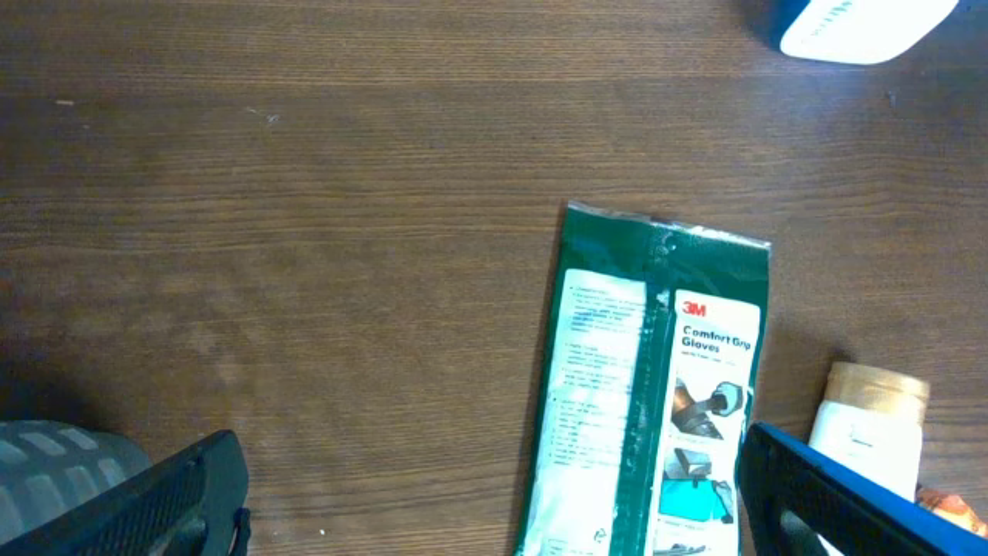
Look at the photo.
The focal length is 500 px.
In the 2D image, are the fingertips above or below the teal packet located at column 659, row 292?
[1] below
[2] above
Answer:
[1]
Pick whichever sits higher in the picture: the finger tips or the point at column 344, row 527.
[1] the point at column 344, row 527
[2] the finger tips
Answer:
[2]
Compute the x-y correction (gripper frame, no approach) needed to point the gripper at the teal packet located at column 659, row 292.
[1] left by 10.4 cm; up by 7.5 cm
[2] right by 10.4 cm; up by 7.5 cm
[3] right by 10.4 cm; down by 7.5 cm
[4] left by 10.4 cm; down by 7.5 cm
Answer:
[3]
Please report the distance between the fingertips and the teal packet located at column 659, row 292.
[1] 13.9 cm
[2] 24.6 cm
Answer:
[2]
